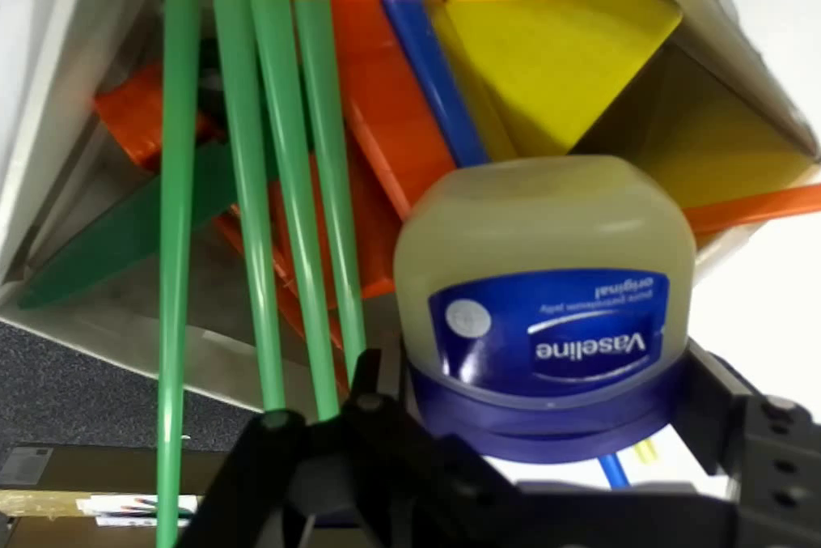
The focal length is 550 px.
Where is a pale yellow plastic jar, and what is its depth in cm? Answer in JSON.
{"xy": [543, 235], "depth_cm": 12.0}
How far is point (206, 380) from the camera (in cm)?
20.2
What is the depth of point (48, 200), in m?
0.167
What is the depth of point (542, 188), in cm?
12.7
